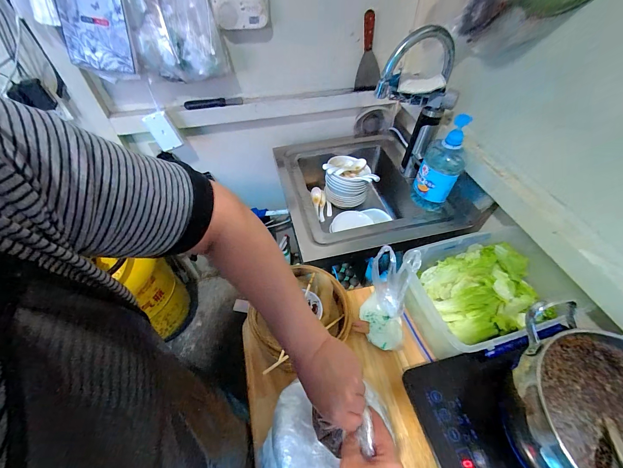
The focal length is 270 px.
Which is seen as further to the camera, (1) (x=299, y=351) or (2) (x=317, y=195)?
(2) (x=317, y=195)

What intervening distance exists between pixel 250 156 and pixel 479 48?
765mm

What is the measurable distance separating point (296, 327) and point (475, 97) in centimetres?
74.2

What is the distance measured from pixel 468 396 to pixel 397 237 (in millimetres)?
370

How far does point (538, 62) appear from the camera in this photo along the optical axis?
561mm

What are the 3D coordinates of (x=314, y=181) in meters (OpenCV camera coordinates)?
(0.013, -0.212, 1.102)

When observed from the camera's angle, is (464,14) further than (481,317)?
Yes

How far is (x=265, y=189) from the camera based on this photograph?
108.8cm

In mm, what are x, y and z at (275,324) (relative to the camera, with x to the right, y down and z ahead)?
(-44, 110, 334)

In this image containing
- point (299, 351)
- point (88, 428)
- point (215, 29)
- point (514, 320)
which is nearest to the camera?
point (88, 428)

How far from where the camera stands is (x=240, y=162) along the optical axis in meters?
1.065

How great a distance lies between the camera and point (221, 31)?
66.9cm

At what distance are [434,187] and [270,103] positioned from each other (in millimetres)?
583

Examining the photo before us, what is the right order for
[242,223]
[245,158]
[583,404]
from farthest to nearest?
[245,158] → [583,404] → [242,223]

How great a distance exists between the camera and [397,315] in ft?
1.770

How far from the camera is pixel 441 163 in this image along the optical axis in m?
0.706

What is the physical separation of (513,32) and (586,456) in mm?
733

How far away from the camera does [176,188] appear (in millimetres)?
237

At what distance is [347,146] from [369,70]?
310 millimetres

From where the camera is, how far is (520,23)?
541mm

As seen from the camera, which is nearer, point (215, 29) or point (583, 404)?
point (583, 404)

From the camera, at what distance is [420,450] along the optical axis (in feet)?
1.529

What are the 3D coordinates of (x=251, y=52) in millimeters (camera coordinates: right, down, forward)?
(-177, -531, 807)
